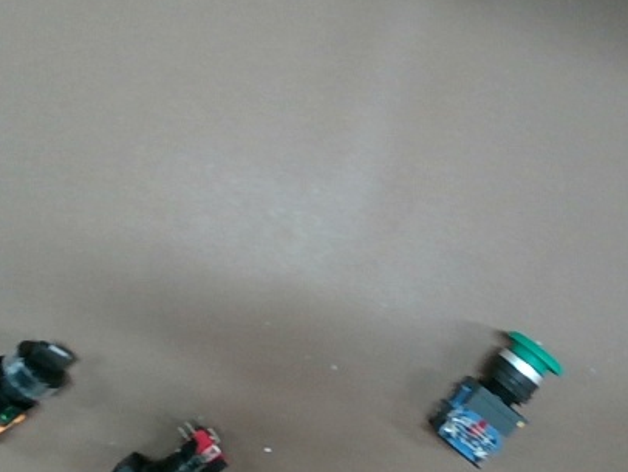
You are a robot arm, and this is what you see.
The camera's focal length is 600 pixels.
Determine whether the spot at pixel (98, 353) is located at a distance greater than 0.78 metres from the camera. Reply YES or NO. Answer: NO
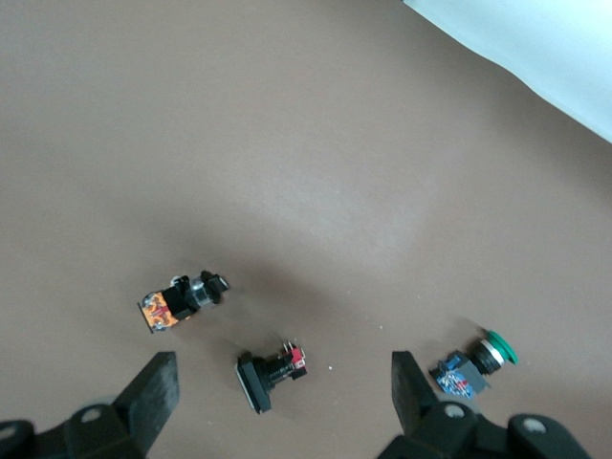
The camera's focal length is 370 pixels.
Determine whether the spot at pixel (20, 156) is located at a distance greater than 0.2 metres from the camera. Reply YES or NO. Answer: YES
